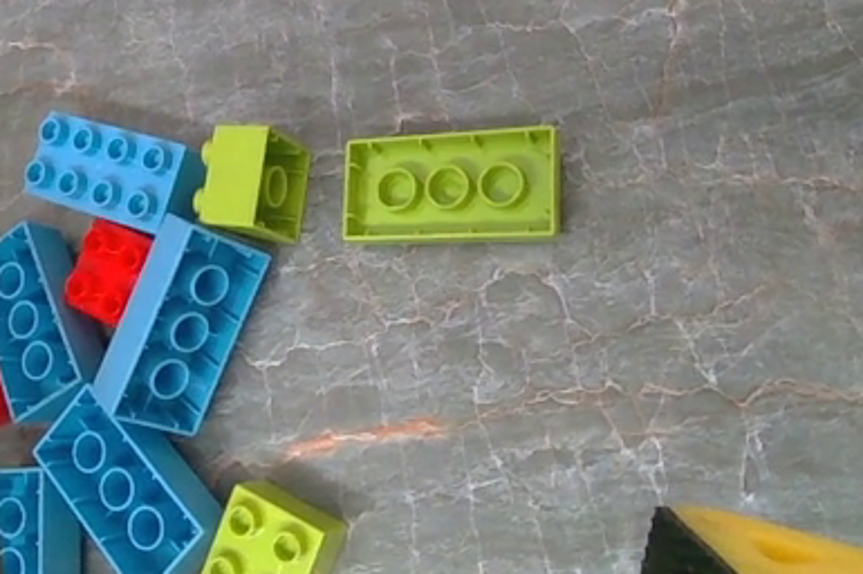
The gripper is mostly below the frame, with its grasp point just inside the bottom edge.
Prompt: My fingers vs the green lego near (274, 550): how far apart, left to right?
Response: 0.5 inches to the left.

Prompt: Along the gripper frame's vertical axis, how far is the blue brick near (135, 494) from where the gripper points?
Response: 4.9 inches down.

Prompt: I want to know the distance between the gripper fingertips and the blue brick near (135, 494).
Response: Roughly 7.6 inches.

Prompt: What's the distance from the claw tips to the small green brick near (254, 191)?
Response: Roughly 7.0 inches.

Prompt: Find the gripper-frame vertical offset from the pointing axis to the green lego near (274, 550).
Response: 4.8 inches down.

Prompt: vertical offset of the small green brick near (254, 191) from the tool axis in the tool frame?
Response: 1.4 inches down.

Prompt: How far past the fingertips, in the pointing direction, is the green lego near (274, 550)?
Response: Roughly 4.5 inches.

